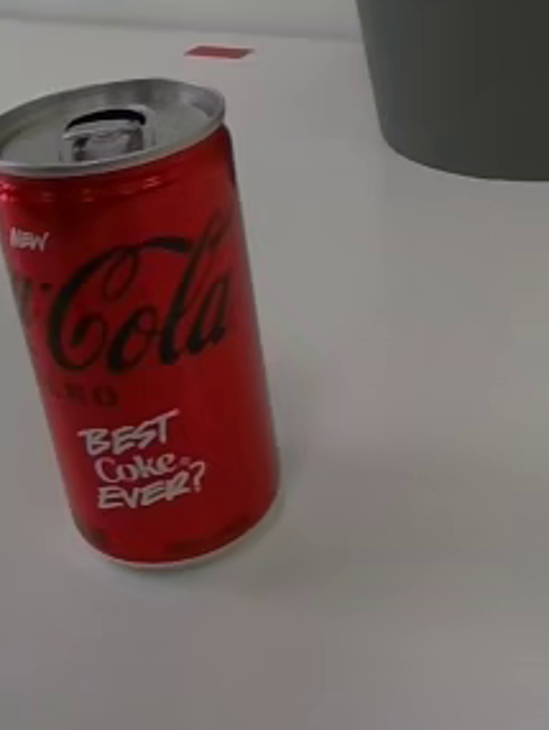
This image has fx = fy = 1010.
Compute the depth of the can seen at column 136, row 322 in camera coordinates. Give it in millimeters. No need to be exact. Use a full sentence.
The can seen at column 136, row 322 appears at a camera distance of 201 mm.
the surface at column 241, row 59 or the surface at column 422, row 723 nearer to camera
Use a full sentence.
Comparing the surface at column 241, row 59 with the surface at column 422, row 723, the nearer to the camera is the surface at column 422, row 723.
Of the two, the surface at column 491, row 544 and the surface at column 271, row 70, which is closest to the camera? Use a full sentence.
The nearer to the camera, of the surface at column 491, row 544 and the surface at column 271, row 70, is the surface at column 491, row 544.
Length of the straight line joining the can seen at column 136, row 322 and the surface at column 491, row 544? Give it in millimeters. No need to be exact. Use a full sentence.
As the crow flies, the can seen at column 136, row 322 to the surface at column 491, row 544 is 96 mm.
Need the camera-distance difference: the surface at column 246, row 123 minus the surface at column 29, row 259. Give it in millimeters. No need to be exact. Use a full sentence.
Compared with the surface at column 29, row 259, the surface at column 246, row 123 is farther from the lens by 302 mm.
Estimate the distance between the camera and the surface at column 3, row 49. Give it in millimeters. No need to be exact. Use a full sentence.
From where the picture was taken, the surface at column 3, row 49 is about 684 mm away.
